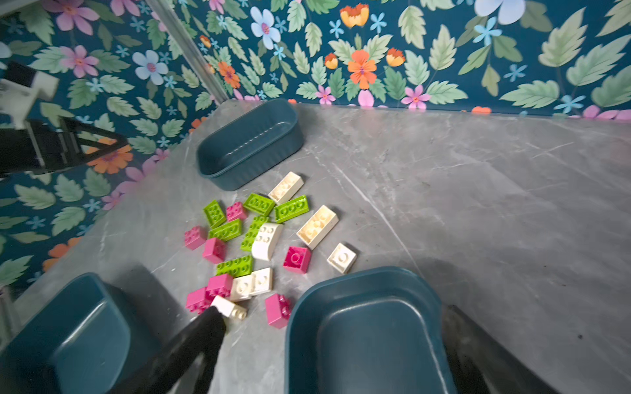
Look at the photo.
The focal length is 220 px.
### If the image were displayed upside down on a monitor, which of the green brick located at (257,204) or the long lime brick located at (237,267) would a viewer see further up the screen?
The long lime brick

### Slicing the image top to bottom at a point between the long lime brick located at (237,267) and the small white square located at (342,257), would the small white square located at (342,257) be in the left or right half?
Right

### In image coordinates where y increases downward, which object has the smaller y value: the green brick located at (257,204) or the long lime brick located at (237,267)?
The green brick

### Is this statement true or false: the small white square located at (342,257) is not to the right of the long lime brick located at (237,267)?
False

